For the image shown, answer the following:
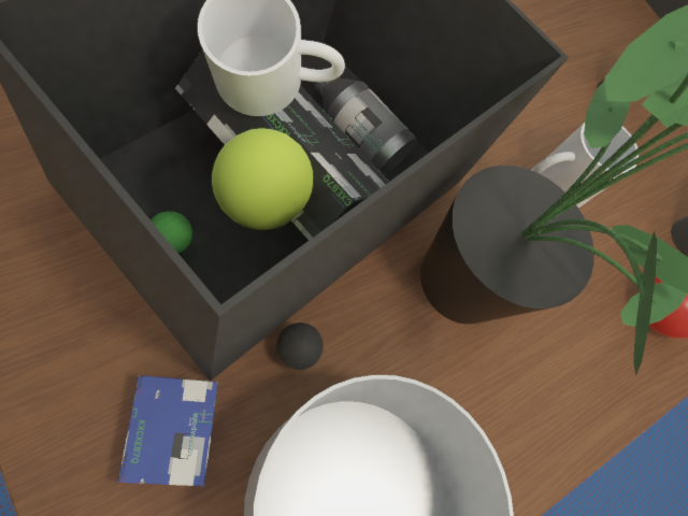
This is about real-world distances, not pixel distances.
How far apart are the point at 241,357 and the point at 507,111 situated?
336mm

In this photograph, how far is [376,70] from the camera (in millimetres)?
653

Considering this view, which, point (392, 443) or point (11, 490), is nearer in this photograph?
point (11, 490)

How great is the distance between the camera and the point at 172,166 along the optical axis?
1.886 ft

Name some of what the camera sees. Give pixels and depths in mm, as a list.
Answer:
- ball (300, 346): 493 mm
- mug (258, 48): 474 mm
- box (169, 432): 453 mm

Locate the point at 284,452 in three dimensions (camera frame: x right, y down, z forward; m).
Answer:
(-0.055, 0.179, 0.493)

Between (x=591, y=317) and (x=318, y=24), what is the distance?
48.5cm

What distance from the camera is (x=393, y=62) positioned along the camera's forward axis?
2.049 feet

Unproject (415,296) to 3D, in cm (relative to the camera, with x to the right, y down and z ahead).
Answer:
(7.9, 4.2, 59.2)

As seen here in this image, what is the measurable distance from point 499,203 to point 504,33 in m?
0.158

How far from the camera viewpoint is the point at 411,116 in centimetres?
65.5

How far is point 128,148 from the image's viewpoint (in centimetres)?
56.9

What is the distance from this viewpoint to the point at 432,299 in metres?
0.580

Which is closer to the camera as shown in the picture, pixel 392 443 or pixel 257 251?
pixel 392 443

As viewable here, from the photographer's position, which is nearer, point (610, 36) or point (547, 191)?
point (547, 191)

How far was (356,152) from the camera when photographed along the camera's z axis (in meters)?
0.574

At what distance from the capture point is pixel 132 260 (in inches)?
16.82

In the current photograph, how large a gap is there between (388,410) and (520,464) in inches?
6.02
